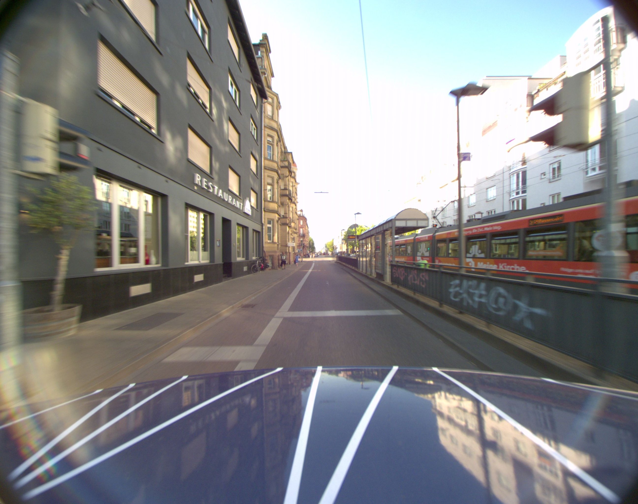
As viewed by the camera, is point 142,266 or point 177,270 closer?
point 142,266

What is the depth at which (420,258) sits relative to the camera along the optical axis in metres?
18.6

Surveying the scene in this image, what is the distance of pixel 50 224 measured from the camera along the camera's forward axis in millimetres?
3792

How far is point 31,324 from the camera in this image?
3872 mm

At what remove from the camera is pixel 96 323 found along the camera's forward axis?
4921 millimetres

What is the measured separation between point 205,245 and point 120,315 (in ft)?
17.6

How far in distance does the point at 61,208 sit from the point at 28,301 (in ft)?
5.70

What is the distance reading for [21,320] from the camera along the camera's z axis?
12.6 ft

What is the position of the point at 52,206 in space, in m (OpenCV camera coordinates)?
(-4.67, -0.84, 3.90)

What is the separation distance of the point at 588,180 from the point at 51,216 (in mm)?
28141

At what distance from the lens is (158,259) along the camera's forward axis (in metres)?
7.21

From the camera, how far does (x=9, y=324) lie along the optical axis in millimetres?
3786

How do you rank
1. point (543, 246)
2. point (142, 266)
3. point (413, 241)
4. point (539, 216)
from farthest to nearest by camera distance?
point (413, 241) > point (543, 246) > point (539, 216) > point (142, 266)

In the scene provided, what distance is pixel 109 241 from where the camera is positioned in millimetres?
5566

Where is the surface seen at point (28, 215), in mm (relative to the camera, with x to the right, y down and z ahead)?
(-5078, -682, 3895)

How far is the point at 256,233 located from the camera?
61.8ft

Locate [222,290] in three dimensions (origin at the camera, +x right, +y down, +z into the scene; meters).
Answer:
(-4.30, 1.57, 9.85)

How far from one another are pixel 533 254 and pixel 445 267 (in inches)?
192

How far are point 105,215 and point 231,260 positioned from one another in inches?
290

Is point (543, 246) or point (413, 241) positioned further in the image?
point (413, 241)

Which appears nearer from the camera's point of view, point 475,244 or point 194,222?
point 194,222

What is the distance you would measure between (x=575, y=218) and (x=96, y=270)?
13.7 meters

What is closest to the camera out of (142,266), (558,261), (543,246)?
(142,266)
